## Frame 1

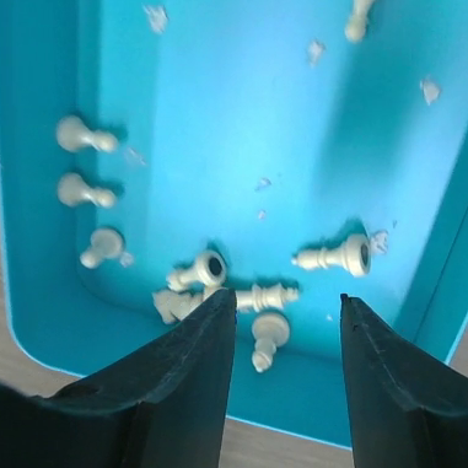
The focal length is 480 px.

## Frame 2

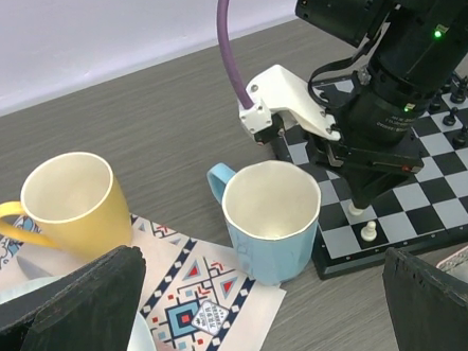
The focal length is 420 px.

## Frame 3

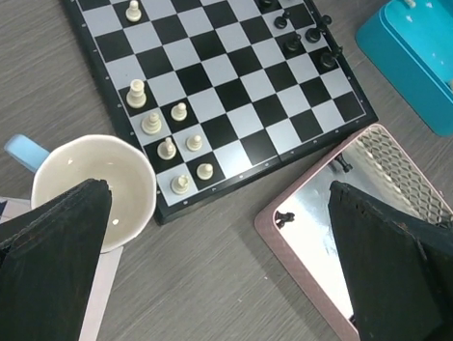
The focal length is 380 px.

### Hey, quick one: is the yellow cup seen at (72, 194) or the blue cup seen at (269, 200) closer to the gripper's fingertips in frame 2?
The blue cup.

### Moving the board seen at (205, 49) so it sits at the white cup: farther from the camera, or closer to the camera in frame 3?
Closer.

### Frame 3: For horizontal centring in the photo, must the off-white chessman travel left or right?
Right.

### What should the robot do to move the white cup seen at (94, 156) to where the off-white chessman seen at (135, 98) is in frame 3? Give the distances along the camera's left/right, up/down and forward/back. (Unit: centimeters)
Right: 0.9 cm, then up: 5.4 cm, then forward: 8.9 cm.

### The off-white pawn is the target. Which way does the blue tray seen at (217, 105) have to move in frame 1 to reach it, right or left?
Left.

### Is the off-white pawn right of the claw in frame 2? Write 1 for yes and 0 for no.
1

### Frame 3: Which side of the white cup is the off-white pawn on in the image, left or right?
Right.

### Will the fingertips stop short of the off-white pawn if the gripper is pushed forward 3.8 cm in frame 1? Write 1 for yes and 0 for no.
1

